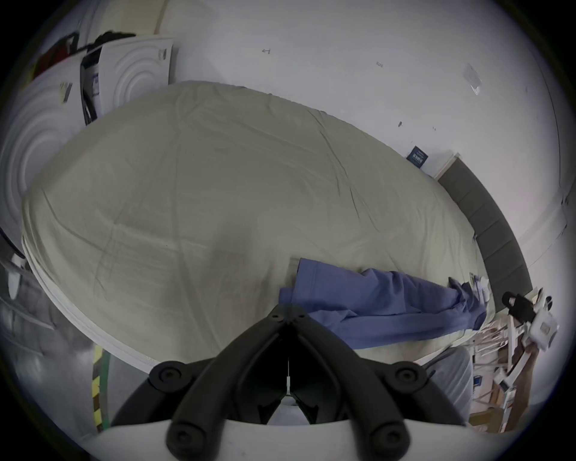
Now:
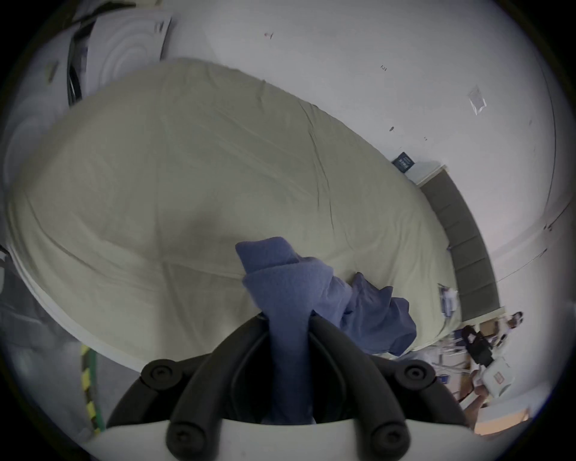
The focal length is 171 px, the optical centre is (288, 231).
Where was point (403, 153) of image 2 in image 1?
[416, 147]
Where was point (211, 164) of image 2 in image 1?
[227, 158]
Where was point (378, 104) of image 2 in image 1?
[382, 101]
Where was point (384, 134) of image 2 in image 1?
[394, 130]
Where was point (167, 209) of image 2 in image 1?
[185, 196]
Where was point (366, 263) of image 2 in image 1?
[396, 249]
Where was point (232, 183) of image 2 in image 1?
[250, 173]
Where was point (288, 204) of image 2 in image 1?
[308, 190]
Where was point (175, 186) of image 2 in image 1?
[192, 176]
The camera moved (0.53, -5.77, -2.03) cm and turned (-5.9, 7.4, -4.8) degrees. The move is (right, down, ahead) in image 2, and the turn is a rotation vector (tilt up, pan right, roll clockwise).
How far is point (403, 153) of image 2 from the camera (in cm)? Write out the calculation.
Same point in image 1: (416, 147)
Lens distortion: too large to triangulate
Depth ≈ 104.8 cm
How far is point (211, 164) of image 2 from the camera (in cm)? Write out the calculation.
Same point in image 1: (227, 158)
Lens distortion: too large to triangulate
Depth ≈ 29.3 cm
